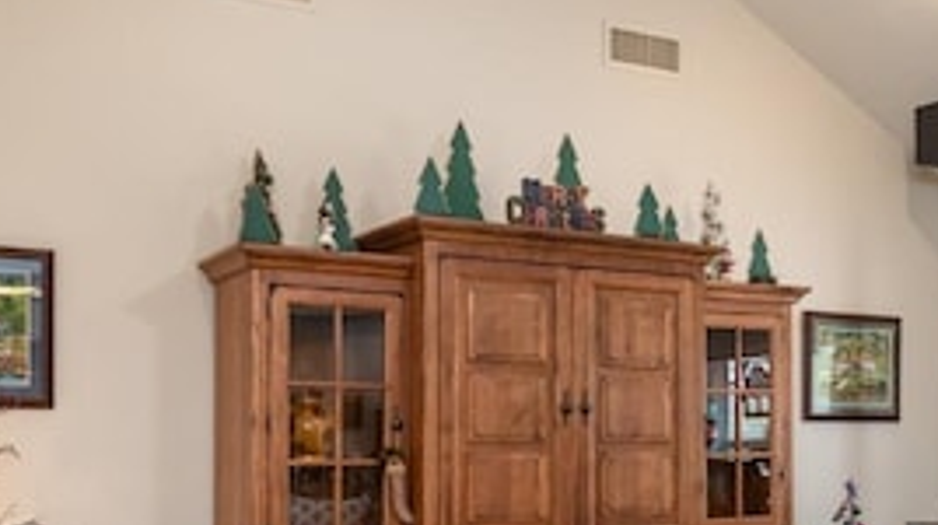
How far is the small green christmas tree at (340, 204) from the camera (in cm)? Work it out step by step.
Endpoints: (329, 170), (346, 250)
True size ≈ 27.3 cm
Size in the image = √((346 − 329)² + (250 − 170)²) = 82 px
Focal length ≈ 1290 px
Depth = focal length × true size / size in the image = 1290 × 27.3 / 82 = 429.5 cm
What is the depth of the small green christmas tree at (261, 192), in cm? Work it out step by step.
Endpoints: (261, 150), (254, 244)
True size ≈ 29.7 cm
Size in the image = √((261 − 254)² + (244 − 150)²) = 94 px
Depth = focal length × true size / size in the image = 1290 × 29.7 / 94 = 407.6 cm
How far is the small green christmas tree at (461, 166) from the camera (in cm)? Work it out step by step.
Endpoints: (455, 124), (471, 220)
True size ≈ 33.2 cm
Size in the image = √((471 − 455)² + (220 − 124)²) = 97 px
Depth = focal length × true size / size in the image = 1290 × 33.2 / 97 = 441.5 cm
